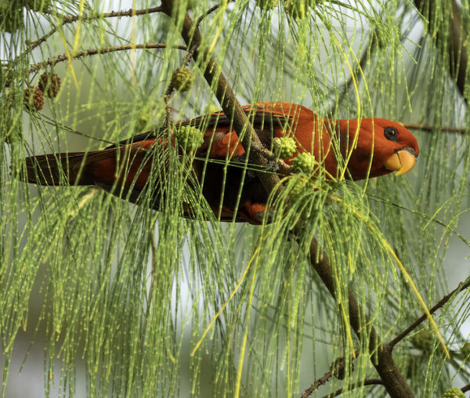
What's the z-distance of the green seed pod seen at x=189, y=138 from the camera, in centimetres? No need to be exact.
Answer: 67 cm
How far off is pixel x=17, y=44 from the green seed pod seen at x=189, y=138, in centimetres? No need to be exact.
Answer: 13 cm
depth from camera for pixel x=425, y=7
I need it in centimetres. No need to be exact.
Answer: 87 cm
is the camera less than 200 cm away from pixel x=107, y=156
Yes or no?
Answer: Yes
